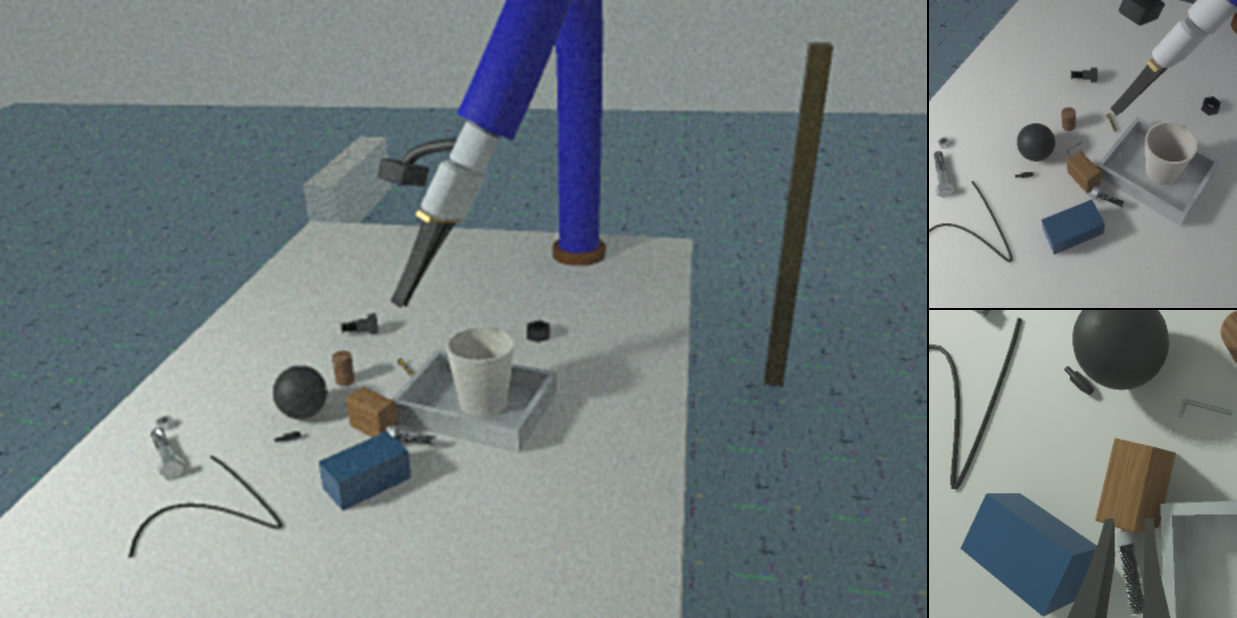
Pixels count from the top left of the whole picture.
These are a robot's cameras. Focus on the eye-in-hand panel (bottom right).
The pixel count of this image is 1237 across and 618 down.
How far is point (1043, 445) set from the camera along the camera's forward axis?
13.32 inches

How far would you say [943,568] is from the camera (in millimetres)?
384

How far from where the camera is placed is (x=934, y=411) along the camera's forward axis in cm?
40.5

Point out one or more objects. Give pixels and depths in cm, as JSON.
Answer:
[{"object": "bolt", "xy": [1130, 569], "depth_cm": 27.6}, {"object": "hex key", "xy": [1202, 406], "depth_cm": 26.7}, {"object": "ball", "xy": [1120, 339], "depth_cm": 23.7}, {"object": "block", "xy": [1135, 484], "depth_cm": 24.6}]

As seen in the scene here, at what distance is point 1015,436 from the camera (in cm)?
35.4

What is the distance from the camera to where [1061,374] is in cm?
33.4

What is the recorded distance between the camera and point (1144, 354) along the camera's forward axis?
243 mm

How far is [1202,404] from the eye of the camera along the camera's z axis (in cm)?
26.7

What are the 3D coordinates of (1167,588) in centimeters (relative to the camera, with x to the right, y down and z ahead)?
(5.2, 7.6, 24.6)

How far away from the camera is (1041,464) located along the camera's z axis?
33.8 cm

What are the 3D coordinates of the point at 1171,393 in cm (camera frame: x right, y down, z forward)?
(6.4, -5.2, 28.3)
